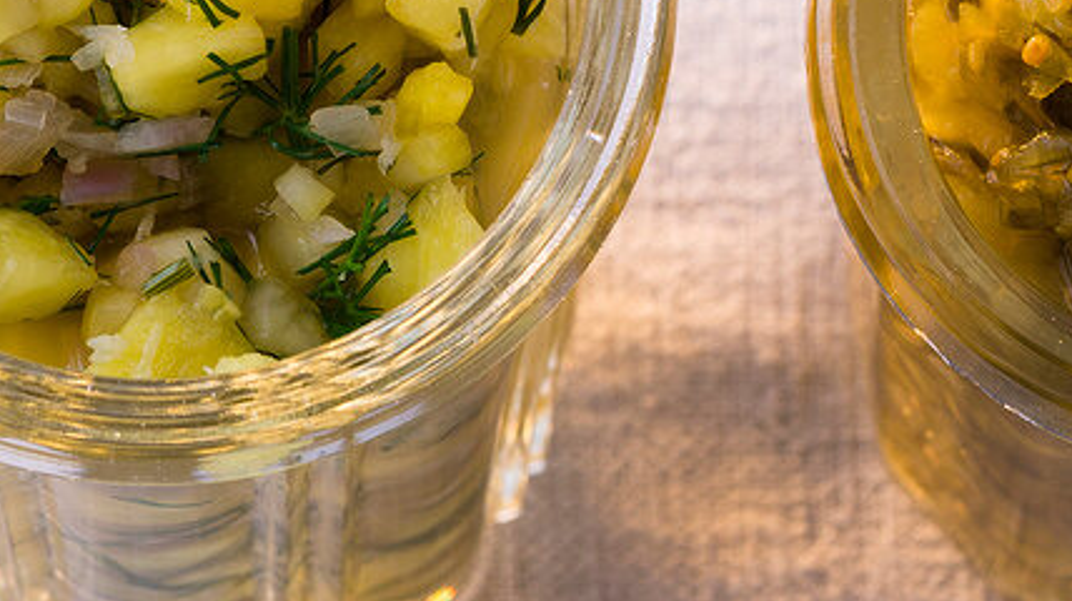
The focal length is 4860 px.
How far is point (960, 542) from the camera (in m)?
0.488
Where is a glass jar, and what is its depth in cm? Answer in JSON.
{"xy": [151, 462], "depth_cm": 41.0}
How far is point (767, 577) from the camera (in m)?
0.490
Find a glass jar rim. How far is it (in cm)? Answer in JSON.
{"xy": [149, 406], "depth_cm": 40.5}
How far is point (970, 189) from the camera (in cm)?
42.8
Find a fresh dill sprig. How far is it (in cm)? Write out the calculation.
Pixel: (291, 93)
Endpoints: (221, 83), (364, 98)
Span in the image = √((364 - 221)² + (98 - 83)²) = 144 px
True span ≈ 1.2 cm
Depth = focal length × true span / span in the image = 4860 × 1.2 / 144 = 40.5 cm
